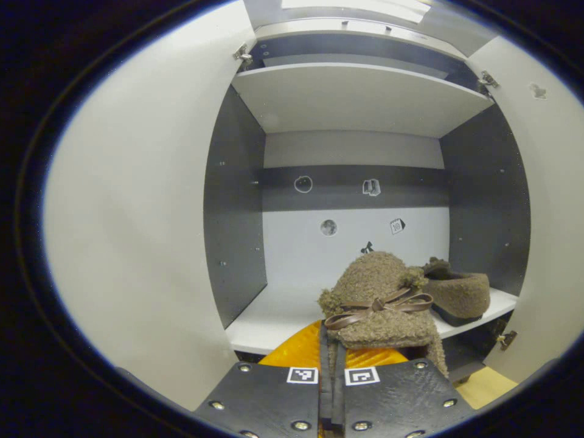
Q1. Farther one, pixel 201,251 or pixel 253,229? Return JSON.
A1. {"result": "pixel 253,229"}

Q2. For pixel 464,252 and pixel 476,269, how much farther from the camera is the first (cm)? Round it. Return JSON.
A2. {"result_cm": 6}

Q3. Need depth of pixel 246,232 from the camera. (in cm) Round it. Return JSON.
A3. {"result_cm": 39}

